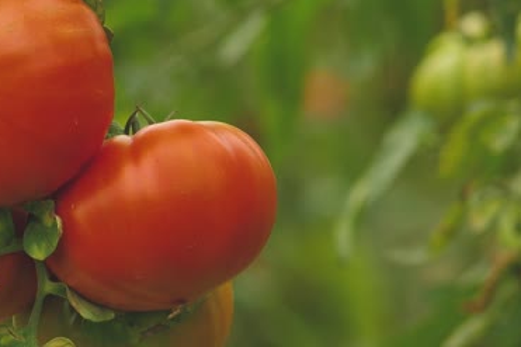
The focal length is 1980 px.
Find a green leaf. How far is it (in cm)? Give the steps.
Location: (381, 173)
Edges: (337, 252), (419, 113)
Size in pixels = sqrt((419 - 337)**2 + (252 - 113)**2) = 161 px
Physical size ~ 9.8 cm
Distance = focal length * physical size / size in pixels = 1980 * 9.8 / 161 = 120.5 cm
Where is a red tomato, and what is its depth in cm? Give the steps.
Location: (166, 217)
Edges: (54, 270), (267, 163)
Size in pixels = sqrt((267 - 54)**2 + (270 - 163)**2) = 238 px
Physical size ~ 8.8 cm
Distance = focal length * physical size / size in pixels = 1980 * 8.8 / 238 = 73.2 cm
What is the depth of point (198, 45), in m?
1.315
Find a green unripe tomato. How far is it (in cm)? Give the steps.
Location: (440, 79)
Edges: (434, 115), (450, 33)
Size in pixels = sqrt((450 - 434)**2 + (115 - 33)**2) = 84 px
Physical size ~ 5.2 cm
Distance = focal length * physical size / size in pixels = 1980 * 5.2 / 84 = 122.6 cm
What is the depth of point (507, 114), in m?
1.135
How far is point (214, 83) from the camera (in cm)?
137.8
